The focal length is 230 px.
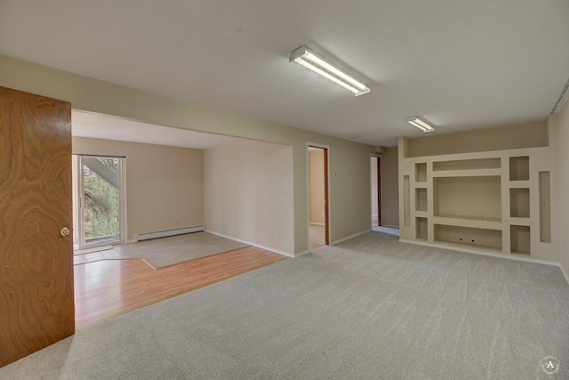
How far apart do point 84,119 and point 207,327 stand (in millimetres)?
3960

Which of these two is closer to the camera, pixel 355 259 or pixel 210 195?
pixel 355 259

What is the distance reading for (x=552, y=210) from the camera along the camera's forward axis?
12.7 ft

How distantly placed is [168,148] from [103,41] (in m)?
5.31

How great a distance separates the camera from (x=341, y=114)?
3.73m

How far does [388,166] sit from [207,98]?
6.23 meters

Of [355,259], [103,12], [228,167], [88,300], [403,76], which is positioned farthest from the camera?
[228,167]

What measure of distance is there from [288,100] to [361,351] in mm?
2840

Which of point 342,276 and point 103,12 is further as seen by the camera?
point 342,276

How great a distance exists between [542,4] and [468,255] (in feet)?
14.2

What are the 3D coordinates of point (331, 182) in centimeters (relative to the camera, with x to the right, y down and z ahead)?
(109, -17, 546)

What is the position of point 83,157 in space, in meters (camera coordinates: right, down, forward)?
(-4.65, -0.76, 5.38)

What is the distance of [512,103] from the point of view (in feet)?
10.7

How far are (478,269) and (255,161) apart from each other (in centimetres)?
457

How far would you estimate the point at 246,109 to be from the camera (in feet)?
11.2

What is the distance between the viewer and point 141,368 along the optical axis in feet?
5.95

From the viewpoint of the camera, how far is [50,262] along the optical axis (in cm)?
211

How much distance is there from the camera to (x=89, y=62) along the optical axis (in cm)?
209

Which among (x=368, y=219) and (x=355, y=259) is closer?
(x=355, y=259)

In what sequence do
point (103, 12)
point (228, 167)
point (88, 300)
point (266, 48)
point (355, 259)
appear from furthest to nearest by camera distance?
point (228, 167), point (355, 259), point (88, 300), point (266, 48), point (103, 12)

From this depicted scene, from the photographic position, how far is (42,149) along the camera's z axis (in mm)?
2062

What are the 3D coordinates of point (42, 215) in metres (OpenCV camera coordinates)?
(-2.14, 0.23, 2.06)

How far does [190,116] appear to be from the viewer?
3.08 m
